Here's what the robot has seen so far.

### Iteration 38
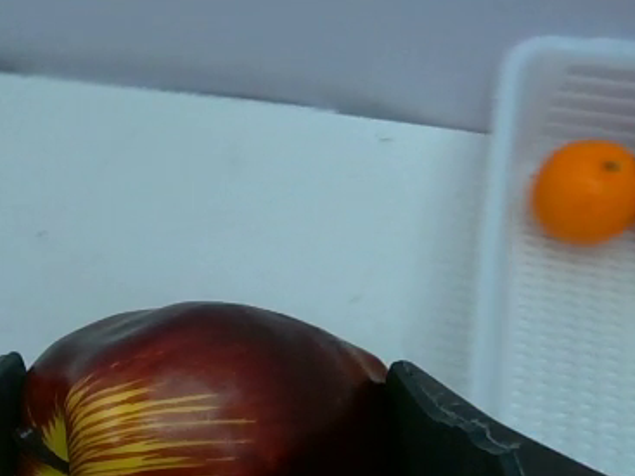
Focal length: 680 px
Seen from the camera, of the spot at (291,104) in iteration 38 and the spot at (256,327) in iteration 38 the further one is the spot at (291,104) in iteration 38.

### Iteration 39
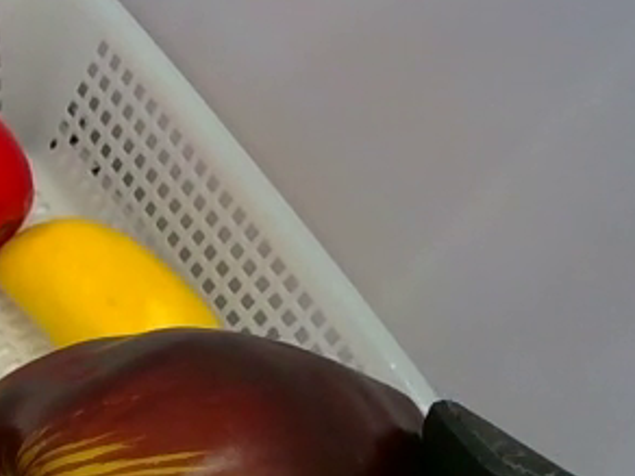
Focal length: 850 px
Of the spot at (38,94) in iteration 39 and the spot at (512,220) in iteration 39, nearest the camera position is the spot at (512,220) in iteration 39.
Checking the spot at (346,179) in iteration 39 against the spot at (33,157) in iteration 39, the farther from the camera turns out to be the spot at (33,157) in iteration 39.
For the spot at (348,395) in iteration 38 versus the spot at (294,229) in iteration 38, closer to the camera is the spot at (348,395) in iteration 38.
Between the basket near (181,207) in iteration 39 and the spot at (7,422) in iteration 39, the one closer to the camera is the spot at (7,422) in iteration 39.
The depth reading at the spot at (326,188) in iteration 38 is 581 millimetres.
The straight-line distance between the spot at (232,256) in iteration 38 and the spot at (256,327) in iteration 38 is 424 millimetres.
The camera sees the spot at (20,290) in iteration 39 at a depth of 396 millimetres.
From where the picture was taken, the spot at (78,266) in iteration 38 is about 534 millimetres away.
